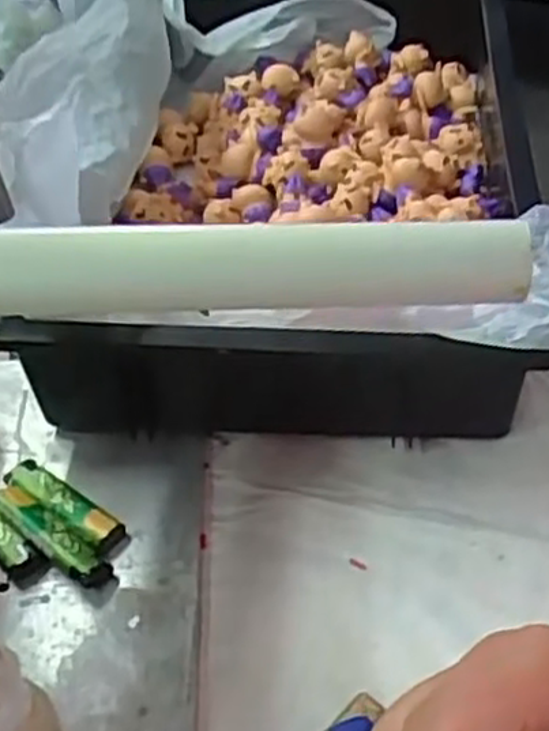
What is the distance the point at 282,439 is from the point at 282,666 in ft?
0.45

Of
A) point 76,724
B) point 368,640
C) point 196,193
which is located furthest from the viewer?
point 196,193

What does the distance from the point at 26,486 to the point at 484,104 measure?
454 millimetres

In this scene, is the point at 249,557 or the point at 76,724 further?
the point at 249,557

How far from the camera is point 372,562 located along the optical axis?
1.643 feet

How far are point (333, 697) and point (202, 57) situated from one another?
0.54 metres

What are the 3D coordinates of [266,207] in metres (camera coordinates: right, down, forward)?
(-0.005, -0.113, 0.687)

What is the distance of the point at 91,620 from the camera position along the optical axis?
0.49 m

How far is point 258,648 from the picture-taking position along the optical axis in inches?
18.70

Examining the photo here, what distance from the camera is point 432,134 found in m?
0.74

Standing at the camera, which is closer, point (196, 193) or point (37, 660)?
point (37, 660)

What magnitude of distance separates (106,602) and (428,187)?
0.34 m

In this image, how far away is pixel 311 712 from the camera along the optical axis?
45.0 centimetres

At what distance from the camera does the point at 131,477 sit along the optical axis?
54.8 cm

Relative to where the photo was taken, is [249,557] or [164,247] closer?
[164,247]

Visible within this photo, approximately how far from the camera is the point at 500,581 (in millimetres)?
484

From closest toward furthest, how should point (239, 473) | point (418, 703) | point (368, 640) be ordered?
point (418, 703) < point (368, 640) < point (239, 473)

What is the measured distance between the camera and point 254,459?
0.55 meters

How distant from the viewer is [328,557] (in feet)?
1.66

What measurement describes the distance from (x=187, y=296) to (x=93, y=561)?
11.62 inches

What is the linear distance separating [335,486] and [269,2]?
44.8cm

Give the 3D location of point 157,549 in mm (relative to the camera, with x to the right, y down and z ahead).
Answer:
(-62, 99, 516)

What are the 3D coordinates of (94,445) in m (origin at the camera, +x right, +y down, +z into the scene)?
(-0.105, 0.048, 0.571)
